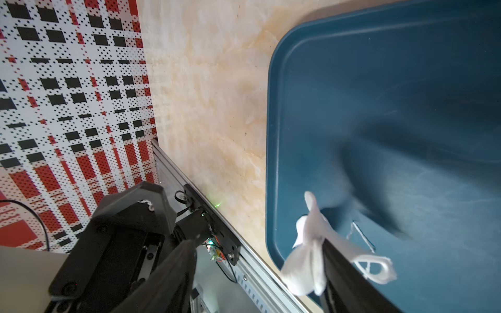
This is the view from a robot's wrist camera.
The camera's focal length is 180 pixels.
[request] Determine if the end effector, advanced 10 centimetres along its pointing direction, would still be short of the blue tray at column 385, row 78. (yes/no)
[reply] No
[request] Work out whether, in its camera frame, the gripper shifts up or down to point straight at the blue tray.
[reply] Up
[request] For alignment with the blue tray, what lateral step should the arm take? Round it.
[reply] 9 centimetres right
